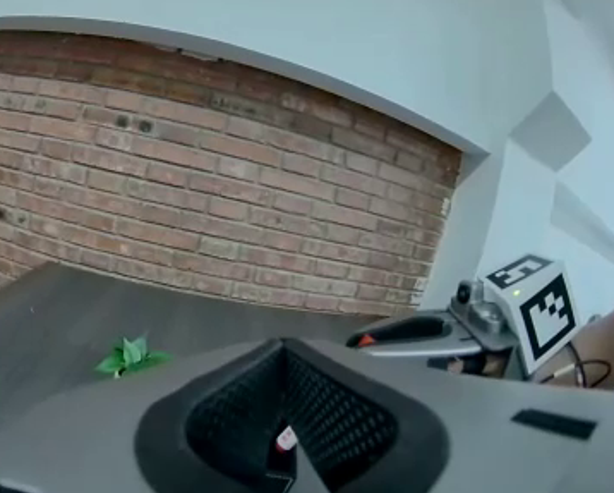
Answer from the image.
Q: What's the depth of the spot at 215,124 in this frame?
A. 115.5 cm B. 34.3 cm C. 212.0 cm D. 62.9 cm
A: D
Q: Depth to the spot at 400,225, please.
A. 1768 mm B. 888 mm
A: B
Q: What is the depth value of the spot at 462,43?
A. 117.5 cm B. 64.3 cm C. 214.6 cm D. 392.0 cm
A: B
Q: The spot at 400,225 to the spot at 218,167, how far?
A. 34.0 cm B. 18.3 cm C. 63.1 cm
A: C
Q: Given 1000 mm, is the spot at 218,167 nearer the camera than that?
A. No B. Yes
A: B
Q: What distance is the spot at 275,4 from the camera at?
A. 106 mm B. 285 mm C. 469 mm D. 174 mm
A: C
